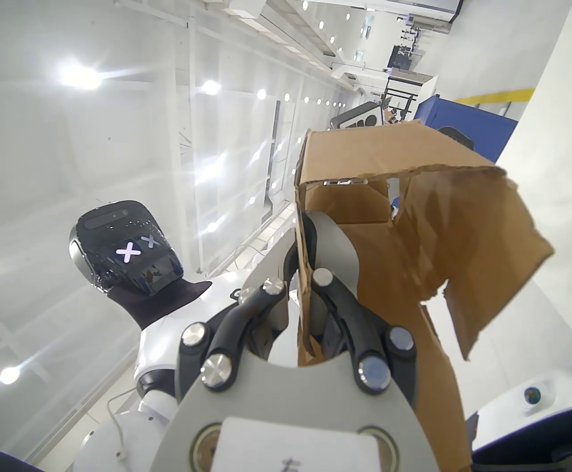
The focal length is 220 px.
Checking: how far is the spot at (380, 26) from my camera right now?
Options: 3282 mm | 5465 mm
5465 mm
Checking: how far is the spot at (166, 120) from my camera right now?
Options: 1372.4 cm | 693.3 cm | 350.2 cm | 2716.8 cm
350.2 cm
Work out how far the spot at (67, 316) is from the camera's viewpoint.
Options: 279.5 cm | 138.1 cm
279.5 cm
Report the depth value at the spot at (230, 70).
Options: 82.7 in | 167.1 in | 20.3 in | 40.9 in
167.1 in
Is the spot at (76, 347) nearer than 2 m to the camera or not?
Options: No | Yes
No
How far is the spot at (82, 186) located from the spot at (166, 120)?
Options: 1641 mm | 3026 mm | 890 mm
1641 mm
